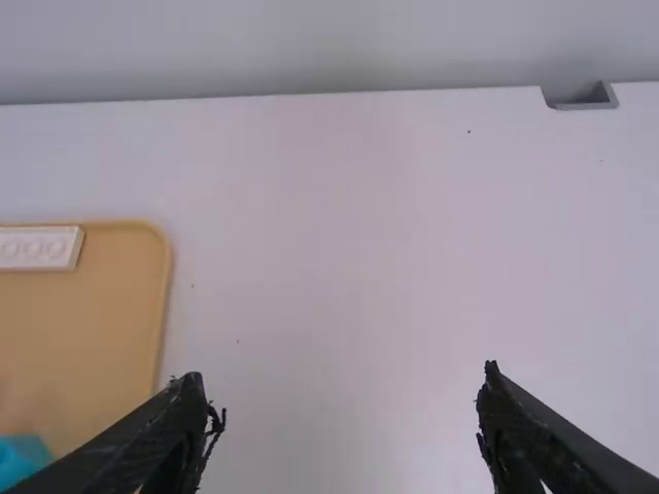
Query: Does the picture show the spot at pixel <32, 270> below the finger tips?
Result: No.
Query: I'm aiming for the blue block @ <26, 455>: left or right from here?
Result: Left.
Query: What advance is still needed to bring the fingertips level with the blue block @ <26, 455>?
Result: Approximately 0.077 m.
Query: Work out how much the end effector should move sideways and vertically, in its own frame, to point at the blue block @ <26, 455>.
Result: 0.171 m left, then 0.124 m down.
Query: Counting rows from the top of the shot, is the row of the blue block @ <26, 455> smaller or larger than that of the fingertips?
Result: Larger.
